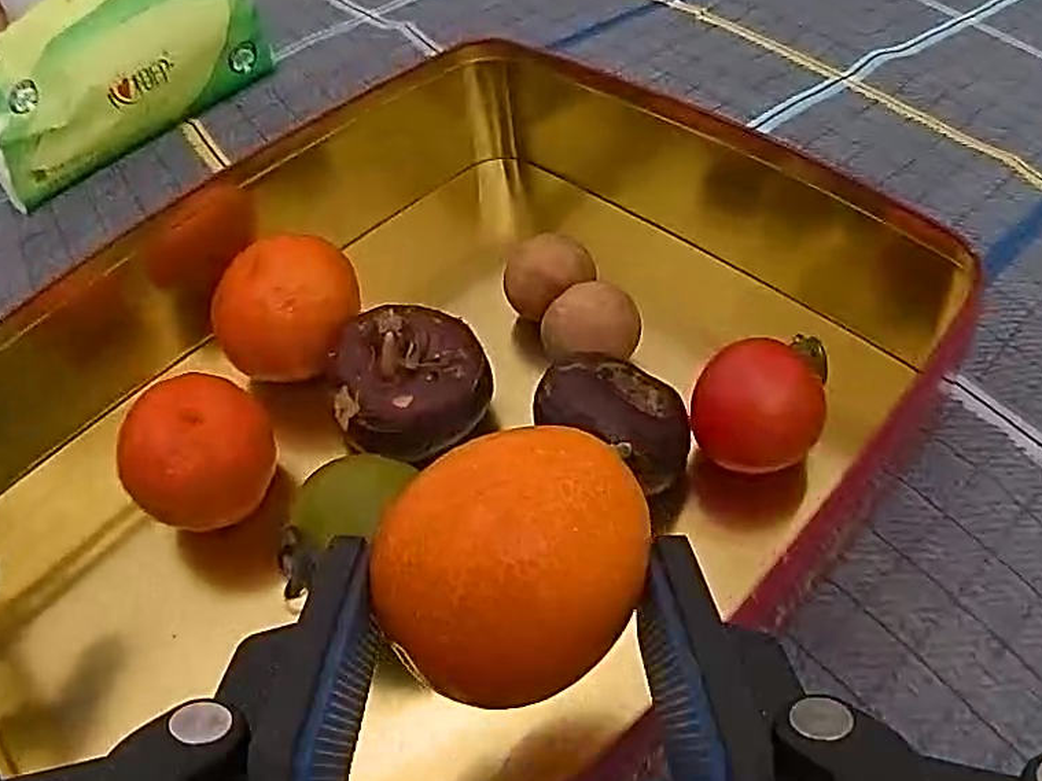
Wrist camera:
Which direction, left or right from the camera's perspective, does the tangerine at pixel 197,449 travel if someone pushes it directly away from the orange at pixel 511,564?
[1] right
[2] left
2
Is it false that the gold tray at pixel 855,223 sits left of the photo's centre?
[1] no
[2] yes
2
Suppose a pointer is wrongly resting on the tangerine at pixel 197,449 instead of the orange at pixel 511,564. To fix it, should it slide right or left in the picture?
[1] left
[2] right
2
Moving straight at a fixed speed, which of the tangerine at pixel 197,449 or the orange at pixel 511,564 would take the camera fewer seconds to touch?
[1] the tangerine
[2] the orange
2
